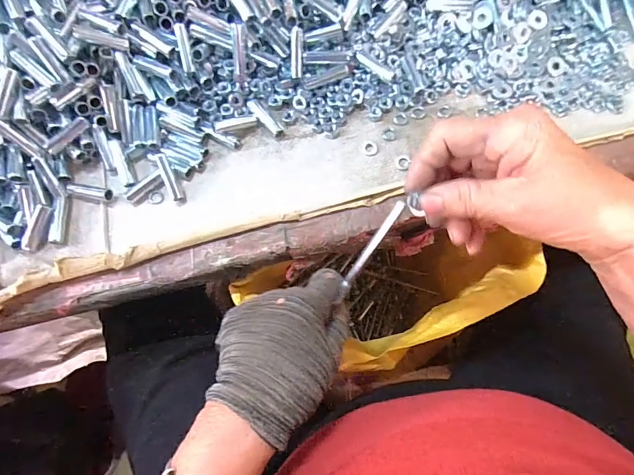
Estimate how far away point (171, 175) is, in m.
0.343
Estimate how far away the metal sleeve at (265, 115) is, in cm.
36.6
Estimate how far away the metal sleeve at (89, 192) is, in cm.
34.9
